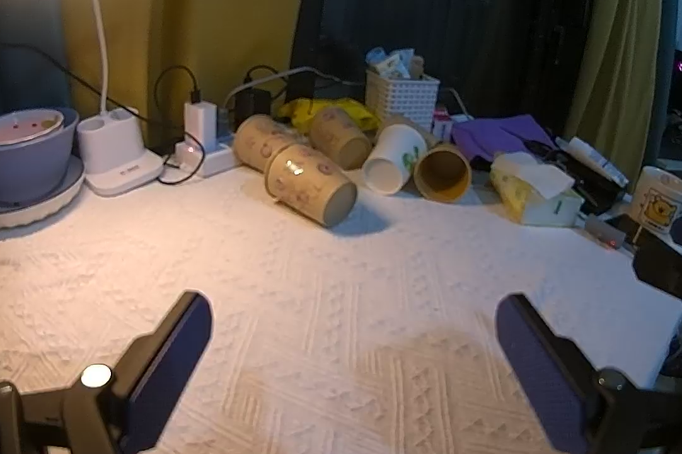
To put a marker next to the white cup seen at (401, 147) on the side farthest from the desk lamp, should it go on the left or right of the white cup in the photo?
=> right
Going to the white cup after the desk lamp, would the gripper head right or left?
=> right
